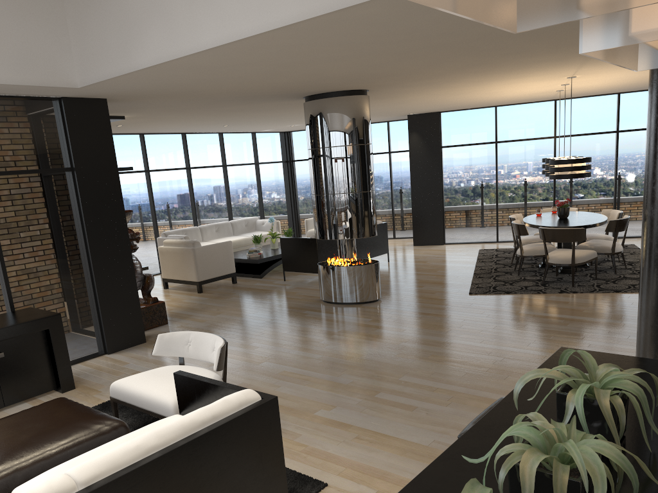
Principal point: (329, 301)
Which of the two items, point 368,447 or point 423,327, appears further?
point 423,327

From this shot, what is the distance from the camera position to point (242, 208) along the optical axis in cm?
1303

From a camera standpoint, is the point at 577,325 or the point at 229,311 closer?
the point at 577,325

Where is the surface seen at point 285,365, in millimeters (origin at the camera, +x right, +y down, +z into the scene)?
(-421, 630, 5510)

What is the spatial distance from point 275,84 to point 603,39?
5.29 meters

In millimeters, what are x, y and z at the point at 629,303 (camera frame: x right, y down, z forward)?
(3512, 37, 6631)

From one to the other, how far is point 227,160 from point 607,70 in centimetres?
789

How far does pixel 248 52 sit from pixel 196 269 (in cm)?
522

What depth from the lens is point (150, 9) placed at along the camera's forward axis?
4378mm

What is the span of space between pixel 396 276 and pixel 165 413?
19.9ft

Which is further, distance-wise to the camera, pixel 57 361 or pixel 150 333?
pixel 150 333

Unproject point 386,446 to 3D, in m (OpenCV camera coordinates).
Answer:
(0.38, 0.97, 3.79)

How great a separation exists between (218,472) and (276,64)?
3.66 meters

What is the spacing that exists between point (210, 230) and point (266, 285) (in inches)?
125

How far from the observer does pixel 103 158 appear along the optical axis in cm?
608

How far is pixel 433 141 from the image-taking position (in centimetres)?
1169

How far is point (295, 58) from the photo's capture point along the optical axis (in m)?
4.69

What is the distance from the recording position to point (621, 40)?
3.83 feet

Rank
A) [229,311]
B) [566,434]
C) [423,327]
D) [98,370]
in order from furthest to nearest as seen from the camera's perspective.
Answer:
[229,311], [423,327], [98,370], [566,434]

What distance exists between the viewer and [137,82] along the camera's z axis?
5.23 meters

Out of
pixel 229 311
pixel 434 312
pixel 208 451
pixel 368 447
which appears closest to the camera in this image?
pixel 208 451

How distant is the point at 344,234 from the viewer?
743cm

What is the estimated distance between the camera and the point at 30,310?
17.7 feet
